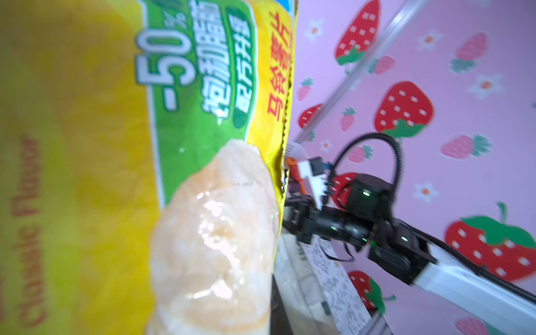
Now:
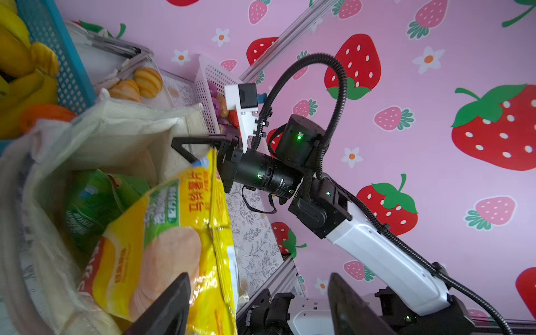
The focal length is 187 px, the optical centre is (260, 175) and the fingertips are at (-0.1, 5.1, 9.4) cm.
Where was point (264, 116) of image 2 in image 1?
[331, 178]
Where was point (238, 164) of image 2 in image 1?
[316, 220]
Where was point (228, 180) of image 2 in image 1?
[308, 234]
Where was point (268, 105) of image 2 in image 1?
[334, 171]
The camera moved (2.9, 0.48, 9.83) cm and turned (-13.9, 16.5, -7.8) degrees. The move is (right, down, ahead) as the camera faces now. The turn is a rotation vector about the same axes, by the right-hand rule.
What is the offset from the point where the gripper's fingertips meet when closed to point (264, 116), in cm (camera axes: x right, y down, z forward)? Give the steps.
In image 1: (331, 178)
Lens distortion: small, but non-square pixels can throw off triangulation
Estimated depth ≈ 28.3 cm
Right of the camera ≈ 0.7 cm
Down from the camera ≈ -8.3 cm
Offset = (right, down, depth) - fingertips = (0.7, -8.3, 28.3) - (-0.1, 5.1, 9.4) = (0.8, -13.4, 18.9) cm
Would closing now pinch that exact spot? no
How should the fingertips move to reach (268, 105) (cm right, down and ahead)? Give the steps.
In image 1: (334, 171)
Lens distortion: small, but non-square pixels can throw off triangulation
Estimated depth ≈ 26.9 cm
Right of the camera ≈ 1.3 cm
Down from the camera ≈ -9.4 cm
Offset = (right, down, depth) - fingertips = (1.3, -9.4, 26.9) - (-0.1, 5.1, 9.4) = (1.4, -14.5, 17.5) cm
Would closing now pinch that exact spot? no
